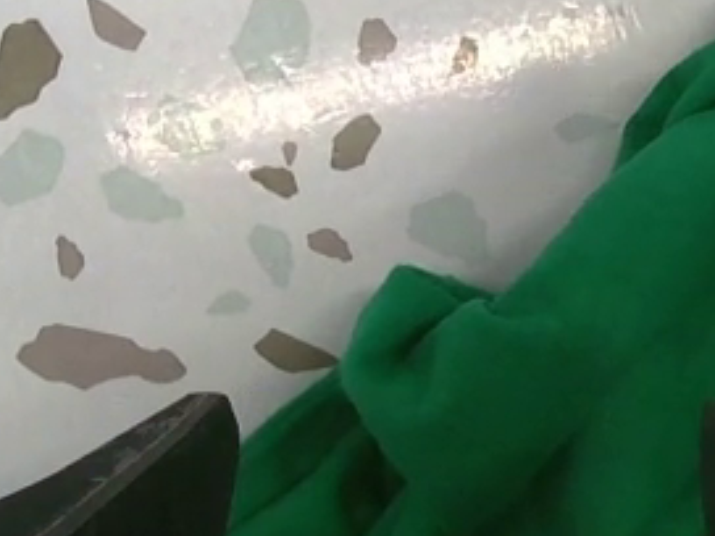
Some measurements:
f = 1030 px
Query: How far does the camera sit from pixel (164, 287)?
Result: 220 mm.
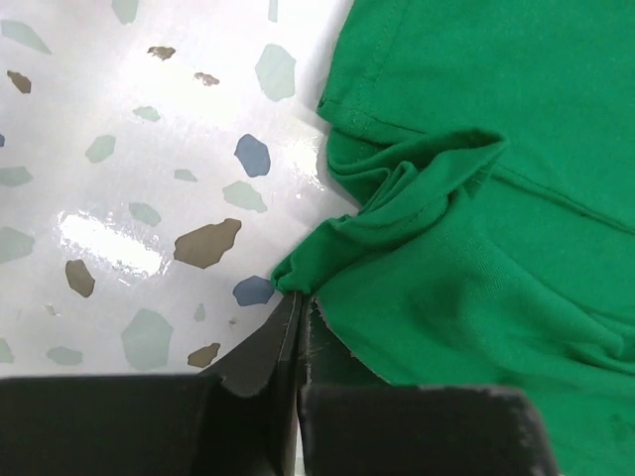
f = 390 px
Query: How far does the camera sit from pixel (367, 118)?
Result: 141 mm.
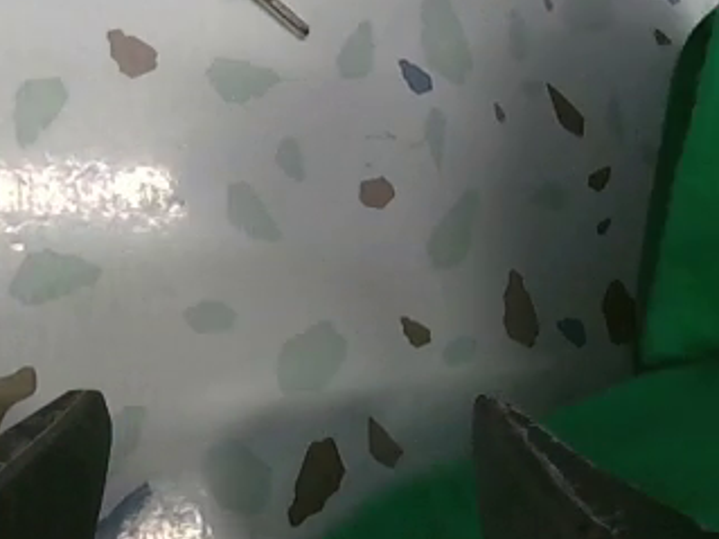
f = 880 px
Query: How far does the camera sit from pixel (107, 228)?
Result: 173 mm.
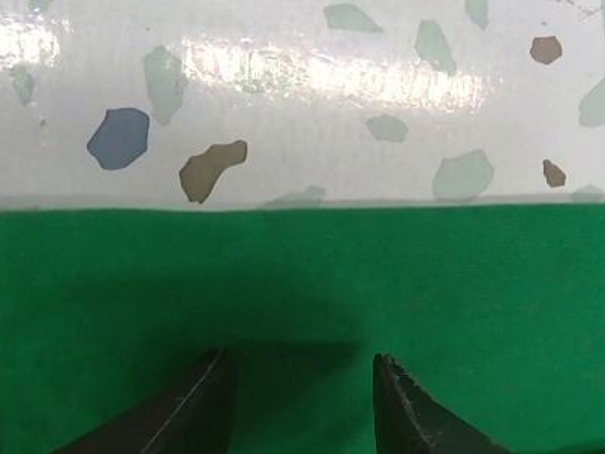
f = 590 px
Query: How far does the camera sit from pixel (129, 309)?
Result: 140 mm.
